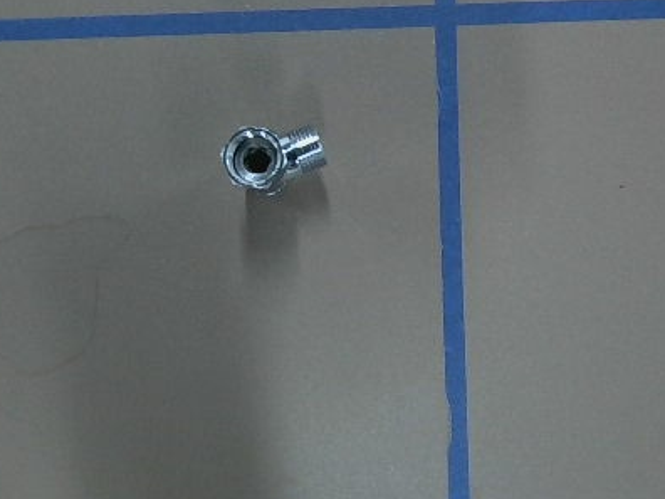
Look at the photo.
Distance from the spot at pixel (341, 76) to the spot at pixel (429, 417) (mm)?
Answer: 168 mm
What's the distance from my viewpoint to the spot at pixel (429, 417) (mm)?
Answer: 372 mm
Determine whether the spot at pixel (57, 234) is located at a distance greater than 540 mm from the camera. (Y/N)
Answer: N
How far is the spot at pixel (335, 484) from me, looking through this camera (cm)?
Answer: 37.4 cm
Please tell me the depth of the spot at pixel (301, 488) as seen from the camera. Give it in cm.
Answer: 37.4 cm
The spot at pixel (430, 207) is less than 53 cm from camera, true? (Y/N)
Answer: Y
